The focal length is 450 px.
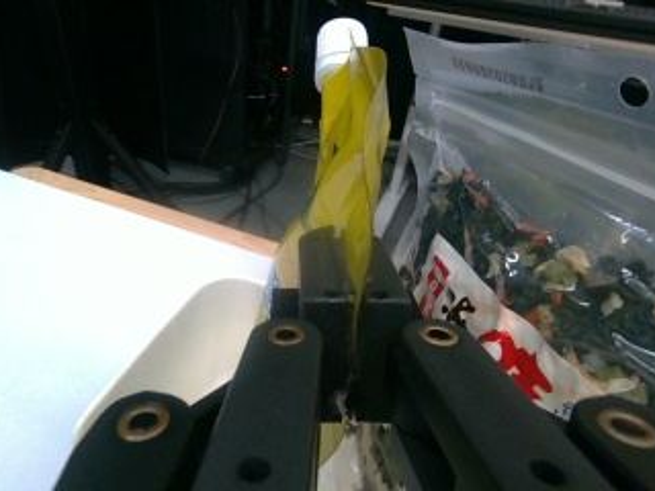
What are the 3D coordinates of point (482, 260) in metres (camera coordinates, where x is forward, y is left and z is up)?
(0.157, -0.052, -0.005)

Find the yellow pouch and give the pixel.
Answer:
(351, 162)

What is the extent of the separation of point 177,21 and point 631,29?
1.08 m

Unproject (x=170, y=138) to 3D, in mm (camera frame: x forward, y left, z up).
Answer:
(1488, 538, 369)

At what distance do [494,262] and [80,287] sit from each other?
0.34 metres

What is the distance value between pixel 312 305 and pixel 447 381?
1.05 inches

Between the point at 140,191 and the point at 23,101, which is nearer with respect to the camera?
the point at 23,101

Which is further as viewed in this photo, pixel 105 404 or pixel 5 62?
pixel 5 62

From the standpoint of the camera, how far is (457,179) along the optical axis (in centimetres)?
18.0

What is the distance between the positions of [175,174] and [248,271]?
130.3 cm

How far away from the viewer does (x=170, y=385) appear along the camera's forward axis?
0.24 m

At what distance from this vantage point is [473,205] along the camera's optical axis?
167 mm

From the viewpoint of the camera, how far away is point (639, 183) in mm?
116

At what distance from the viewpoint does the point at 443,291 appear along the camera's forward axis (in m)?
0.17

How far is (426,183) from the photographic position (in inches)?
7.97

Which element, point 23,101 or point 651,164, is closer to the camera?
point 651,164

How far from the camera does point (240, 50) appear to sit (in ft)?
4.38

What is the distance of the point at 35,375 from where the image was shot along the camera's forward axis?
291 millimetres
